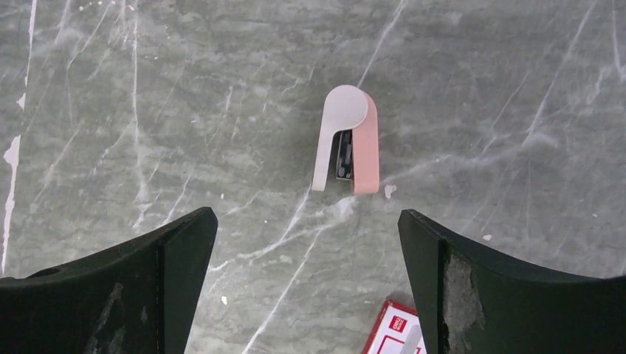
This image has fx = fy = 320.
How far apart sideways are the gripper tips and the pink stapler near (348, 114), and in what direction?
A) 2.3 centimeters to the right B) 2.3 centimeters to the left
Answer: A) 2.3 centimeters to the right
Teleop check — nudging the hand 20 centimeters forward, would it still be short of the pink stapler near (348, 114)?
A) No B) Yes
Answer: A) No
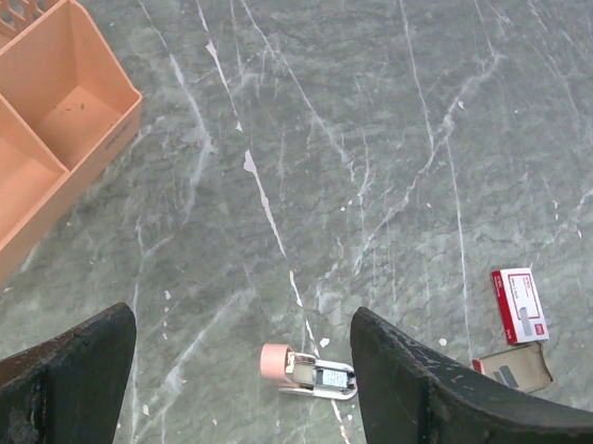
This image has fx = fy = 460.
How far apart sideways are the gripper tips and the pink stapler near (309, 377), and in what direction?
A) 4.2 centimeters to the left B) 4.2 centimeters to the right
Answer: B) 4.2 centimeters to the right
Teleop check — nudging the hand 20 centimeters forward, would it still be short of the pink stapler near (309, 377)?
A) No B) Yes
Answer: A) No
